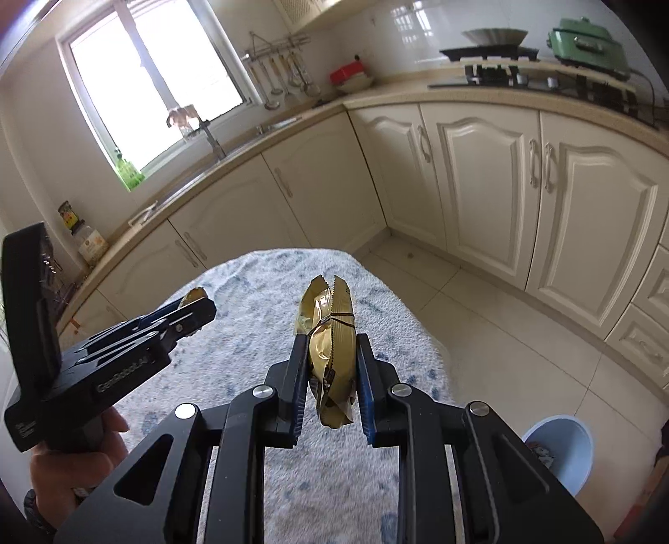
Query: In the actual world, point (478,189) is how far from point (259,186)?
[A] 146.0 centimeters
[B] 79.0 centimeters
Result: [B] 79.0 centimeters
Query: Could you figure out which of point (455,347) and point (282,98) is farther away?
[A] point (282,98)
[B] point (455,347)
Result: [A] point (282,98)
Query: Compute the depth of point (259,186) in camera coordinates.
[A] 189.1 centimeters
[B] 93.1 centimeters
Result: [B] 93.1 centimeters
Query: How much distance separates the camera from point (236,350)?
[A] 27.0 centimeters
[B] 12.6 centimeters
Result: [A] 27.0 centimeters
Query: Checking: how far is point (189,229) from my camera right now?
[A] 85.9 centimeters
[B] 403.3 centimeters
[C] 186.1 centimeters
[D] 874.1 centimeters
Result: [A] 85.9 centimeters
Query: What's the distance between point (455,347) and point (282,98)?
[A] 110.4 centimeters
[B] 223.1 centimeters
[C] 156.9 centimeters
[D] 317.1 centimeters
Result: [C] 156.9 centimeters
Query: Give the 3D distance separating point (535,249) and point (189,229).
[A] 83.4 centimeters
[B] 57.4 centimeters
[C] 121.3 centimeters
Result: [C] 121.3 centimeters
